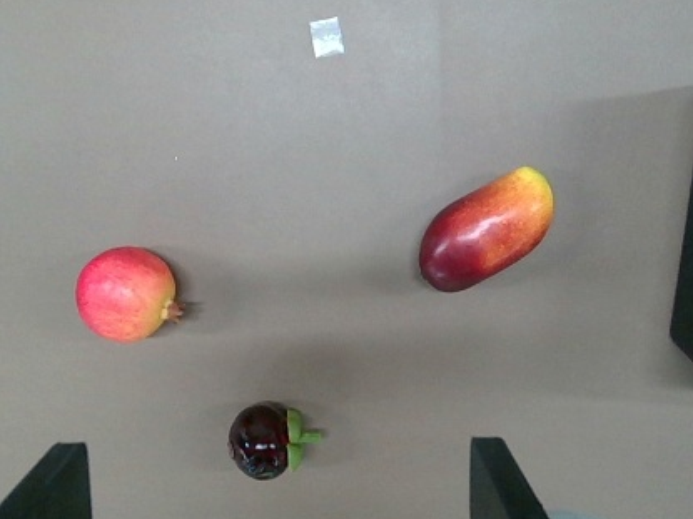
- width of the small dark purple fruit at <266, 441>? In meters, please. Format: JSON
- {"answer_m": 0.063}
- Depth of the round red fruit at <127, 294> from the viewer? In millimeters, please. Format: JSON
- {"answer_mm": 500}
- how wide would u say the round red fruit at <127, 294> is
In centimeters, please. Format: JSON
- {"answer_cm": 8.0}
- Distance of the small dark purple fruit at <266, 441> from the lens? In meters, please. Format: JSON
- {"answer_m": 0.525}
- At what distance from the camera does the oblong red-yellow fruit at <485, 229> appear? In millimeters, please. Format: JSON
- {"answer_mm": 489}
